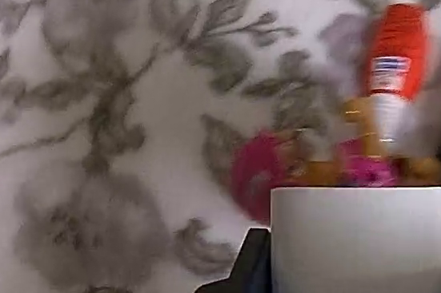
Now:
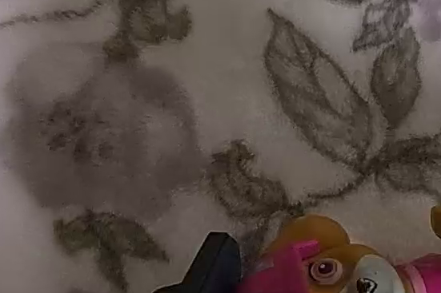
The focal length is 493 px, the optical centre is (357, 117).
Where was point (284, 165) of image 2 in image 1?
[230, 231]
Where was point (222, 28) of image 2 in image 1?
[169, 134]
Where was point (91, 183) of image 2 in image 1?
[90, 266]
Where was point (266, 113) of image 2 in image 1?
[211, 195]
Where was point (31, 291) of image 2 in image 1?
out of view
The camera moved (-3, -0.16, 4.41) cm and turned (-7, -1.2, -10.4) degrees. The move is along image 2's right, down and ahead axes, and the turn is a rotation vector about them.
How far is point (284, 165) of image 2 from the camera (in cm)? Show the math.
Match in image 1: (230, 231)
Lens distortion: too large to triangulate
Estimated depth ≈ 15.2 cm
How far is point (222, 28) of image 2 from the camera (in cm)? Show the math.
Match in image 1: (169, 134)
Lens distortion: too large to triangulate
Estimated depth ≈ 16.1 cm
